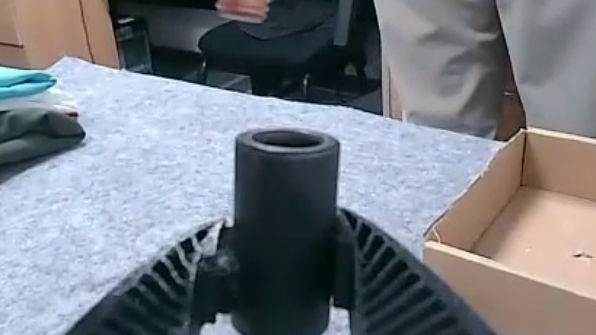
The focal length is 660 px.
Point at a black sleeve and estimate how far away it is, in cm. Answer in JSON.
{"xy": [286, 210], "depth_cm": 11.6}
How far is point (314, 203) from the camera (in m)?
0.117
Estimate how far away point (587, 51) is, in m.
0.618
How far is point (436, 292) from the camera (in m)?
0.103
